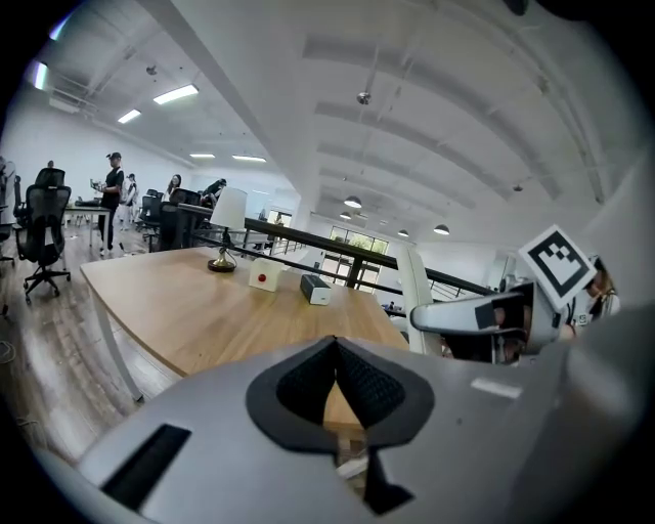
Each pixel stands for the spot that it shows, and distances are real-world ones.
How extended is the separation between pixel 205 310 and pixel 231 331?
0.113 metres

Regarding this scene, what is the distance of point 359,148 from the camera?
345.3 cm

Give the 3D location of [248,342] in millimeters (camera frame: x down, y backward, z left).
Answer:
(187, -308, 186)

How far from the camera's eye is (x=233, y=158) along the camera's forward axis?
4188mm

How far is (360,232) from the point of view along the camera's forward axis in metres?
6.648

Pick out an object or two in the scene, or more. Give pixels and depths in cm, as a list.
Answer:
- block [413,298]: 16.4 cm

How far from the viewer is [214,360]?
224 millimetres

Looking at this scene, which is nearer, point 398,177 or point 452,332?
point 452,332

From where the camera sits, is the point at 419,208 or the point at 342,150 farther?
the point at 419,208

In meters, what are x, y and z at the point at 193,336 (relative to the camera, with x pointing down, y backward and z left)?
(0.164, -0.253, 0.295)

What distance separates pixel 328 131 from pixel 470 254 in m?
6.102

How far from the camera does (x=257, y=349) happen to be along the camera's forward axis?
296mm

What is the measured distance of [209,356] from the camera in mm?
227

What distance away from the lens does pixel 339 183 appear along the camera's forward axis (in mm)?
5139

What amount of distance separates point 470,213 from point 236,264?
6644 mm

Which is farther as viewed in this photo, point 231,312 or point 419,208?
point 419,208

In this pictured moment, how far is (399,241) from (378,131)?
4.807m

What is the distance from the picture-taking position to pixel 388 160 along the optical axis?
3547 millimetres
